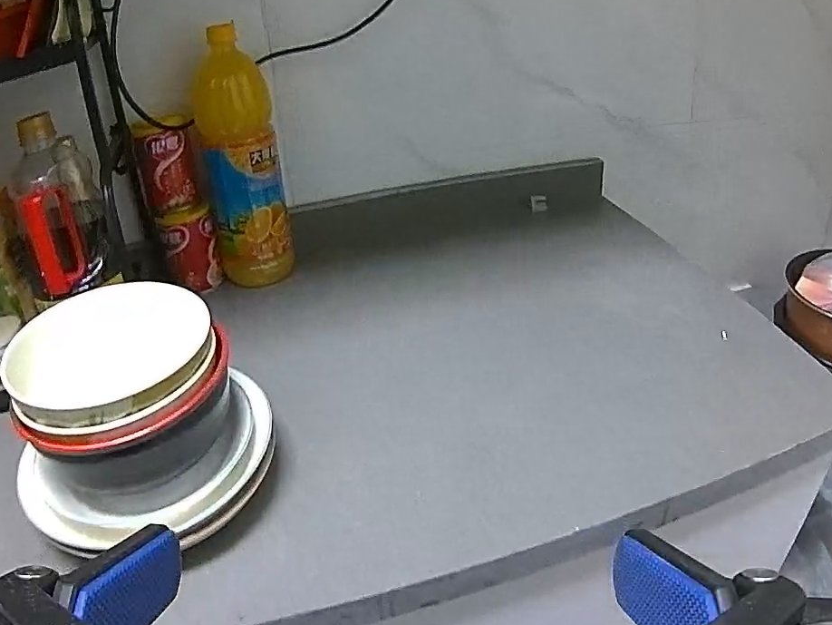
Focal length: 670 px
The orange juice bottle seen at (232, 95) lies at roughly 60.4 cm from the camera.
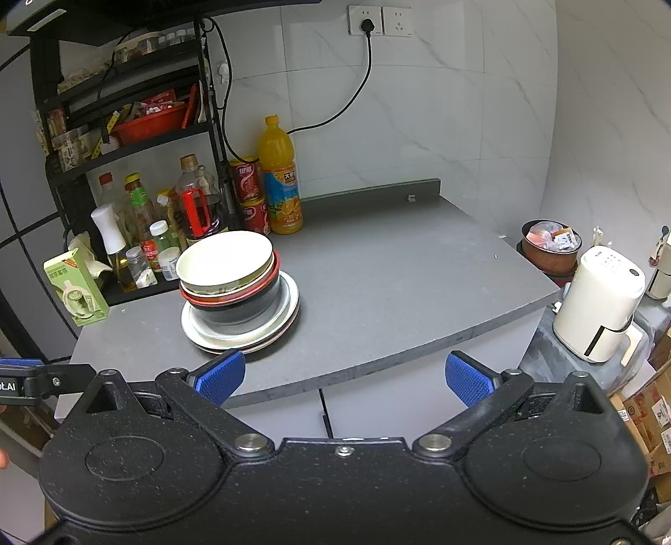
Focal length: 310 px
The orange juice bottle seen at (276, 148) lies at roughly 62.2 cm from the camera.
